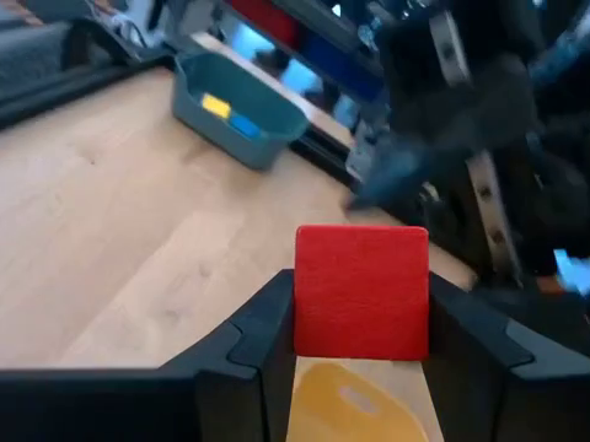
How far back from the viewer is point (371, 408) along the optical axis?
0.27 m

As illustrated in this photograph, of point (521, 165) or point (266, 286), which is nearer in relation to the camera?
point (266, 286)

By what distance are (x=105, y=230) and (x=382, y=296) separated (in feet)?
0.95

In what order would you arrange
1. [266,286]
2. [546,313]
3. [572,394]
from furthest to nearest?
[546,313], [266,286], [572,394]

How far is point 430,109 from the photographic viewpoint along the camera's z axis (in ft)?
0.52

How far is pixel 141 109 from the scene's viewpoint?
1.470ft

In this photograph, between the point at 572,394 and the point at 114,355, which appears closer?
the point at 572,394

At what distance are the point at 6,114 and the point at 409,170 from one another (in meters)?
0.34

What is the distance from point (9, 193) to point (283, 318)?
0.31 m

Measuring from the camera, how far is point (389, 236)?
87 mm

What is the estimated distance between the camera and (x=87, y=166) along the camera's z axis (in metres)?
0.36

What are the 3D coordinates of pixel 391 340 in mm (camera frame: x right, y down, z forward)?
(21, 26, 85)

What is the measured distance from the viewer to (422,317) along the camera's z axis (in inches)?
3.38

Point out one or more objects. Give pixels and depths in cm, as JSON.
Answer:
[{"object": "yellow bin", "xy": [348, 399], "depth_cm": 27.4}]

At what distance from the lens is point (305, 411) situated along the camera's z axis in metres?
0.28

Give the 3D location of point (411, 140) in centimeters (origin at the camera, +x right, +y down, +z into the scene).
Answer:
(4.9, -3.4, 16.5)

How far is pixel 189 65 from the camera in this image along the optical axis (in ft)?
1.56

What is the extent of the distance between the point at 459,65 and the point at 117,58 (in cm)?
41.7
